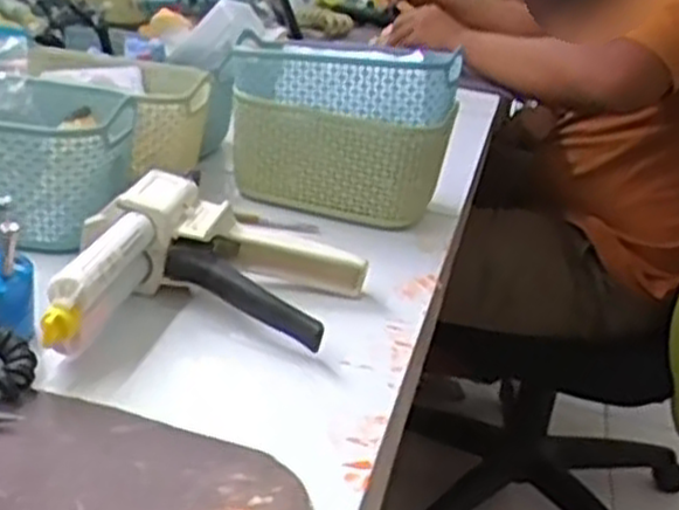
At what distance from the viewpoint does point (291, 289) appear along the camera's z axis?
556 millimetres

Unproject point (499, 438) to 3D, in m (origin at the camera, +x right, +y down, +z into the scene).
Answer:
(0.294, 0.336, 1.678)

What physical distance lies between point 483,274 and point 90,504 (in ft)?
3.126

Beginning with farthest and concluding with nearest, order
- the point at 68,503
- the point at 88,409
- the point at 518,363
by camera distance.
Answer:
the point at 518,363, the point at 88,409, the point at 68,503

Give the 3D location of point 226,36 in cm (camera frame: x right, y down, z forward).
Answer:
(-9.5, -18.4, 75.8)

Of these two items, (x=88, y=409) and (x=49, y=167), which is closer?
(x=88, y=409)

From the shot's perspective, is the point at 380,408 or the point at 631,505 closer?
the point at 380,408

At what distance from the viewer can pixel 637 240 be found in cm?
131.2

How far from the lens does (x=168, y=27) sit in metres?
0.774

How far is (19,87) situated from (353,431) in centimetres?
35.2

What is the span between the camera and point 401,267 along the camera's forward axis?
0.613 meters

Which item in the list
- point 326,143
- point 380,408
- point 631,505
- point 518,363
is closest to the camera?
point 380,408

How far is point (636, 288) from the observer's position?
1.311 meters

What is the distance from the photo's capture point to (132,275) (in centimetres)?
51.5

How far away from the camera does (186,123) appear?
657 mm

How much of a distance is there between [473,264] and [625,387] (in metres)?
0.281

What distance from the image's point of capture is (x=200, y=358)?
0.476m

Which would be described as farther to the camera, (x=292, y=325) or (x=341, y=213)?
(x=341, y=213)

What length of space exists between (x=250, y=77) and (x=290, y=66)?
0.036m

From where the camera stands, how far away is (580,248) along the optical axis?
1.300m

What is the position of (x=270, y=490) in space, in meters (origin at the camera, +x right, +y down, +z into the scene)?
(-0.029, 0.098, 0.373)

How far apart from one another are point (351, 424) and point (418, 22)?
1.017 m

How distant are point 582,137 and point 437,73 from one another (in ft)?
2.343
